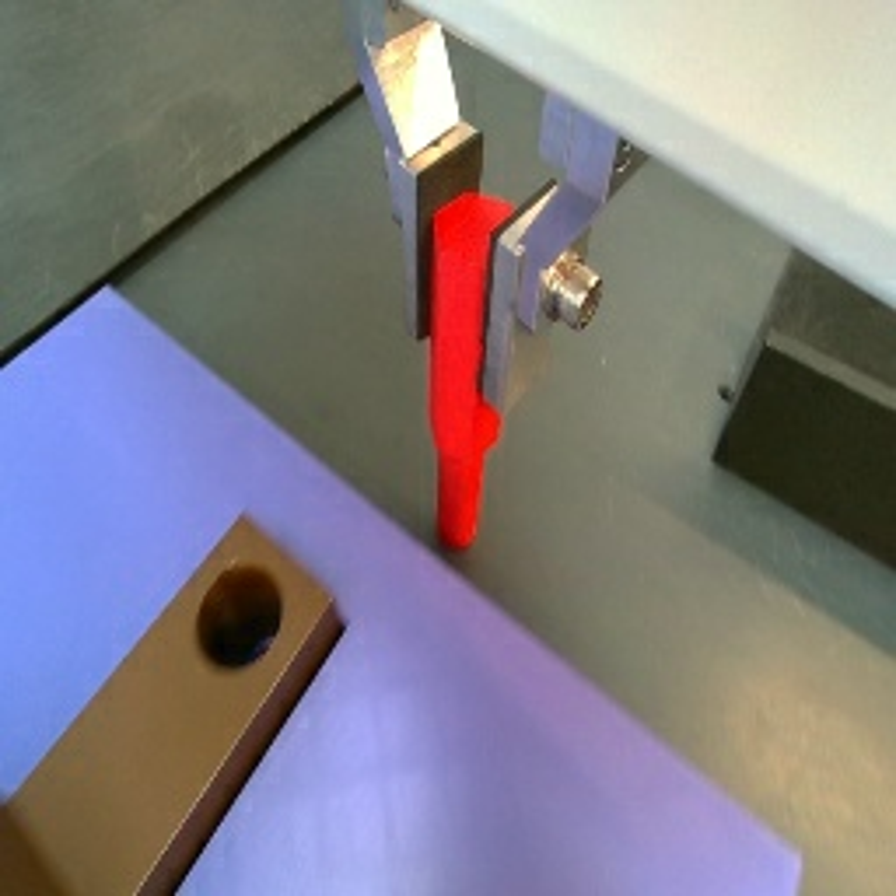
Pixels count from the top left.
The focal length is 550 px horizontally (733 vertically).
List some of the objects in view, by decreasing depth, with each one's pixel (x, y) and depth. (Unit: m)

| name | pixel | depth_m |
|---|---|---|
| black block | [813, 421] | 0.186 |
| purple board | [439, 747] | 0.116 |
| brown block with hole | [138, 785] | 0.103 |

